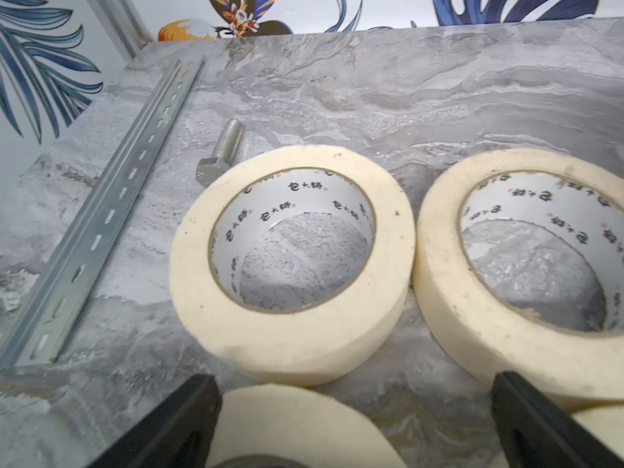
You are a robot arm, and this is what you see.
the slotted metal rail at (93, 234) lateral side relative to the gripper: left
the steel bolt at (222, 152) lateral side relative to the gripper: left
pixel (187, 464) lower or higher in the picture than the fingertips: lower
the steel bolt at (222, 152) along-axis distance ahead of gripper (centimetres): 16
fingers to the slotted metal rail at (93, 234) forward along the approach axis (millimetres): 108
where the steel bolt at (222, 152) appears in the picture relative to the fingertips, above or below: above
